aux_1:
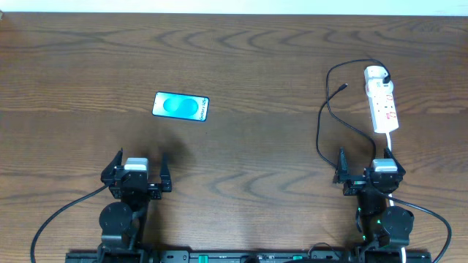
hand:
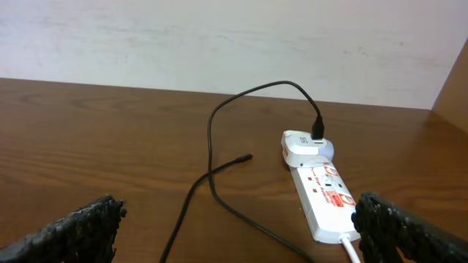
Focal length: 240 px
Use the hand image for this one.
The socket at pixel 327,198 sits 29.4 centimetres from the camera.
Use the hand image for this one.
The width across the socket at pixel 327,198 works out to 6.1 centimetres.
